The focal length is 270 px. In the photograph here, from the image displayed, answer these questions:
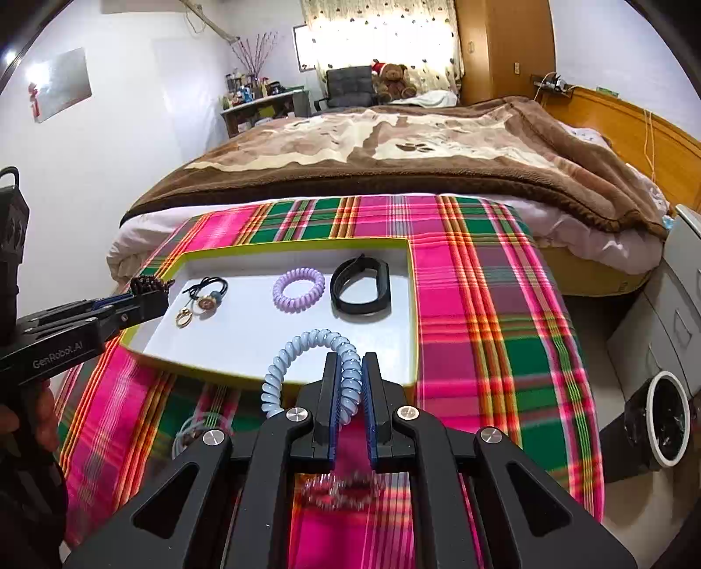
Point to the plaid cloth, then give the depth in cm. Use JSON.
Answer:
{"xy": [482, 307], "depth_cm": 21.9}

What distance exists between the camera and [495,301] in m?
0.221

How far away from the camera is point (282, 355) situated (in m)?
0.133

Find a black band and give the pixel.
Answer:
(360, 290)

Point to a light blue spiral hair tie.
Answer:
(302, 359)

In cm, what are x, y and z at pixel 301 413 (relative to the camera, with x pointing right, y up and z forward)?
(-1.4, -3.6, 7.5)

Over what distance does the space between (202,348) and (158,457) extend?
11.4 centimetres

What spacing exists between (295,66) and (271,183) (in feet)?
7.831

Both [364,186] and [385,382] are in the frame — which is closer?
[385,382]

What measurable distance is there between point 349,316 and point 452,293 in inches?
3.81

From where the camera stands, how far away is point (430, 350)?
199 millimetres

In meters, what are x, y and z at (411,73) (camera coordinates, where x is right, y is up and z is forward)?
(0.565, 1.995, 1.780)

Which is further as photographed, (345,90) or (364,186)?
(345,90)

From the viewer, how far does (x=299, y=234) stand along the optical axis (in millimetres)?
343

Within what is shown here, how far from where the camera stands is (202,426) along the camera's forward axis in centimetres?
16.3

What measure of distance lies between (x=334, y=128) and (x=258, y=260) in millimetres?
1049

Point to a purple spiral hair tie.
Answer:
[299,290]

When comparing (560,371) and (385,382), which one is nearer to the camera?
(385,382)

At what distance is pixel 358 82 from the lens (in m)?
1.828

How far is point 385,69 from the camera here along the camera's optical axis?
1.745 meters

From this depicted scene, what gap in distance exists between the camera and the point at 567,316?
194 millimetres
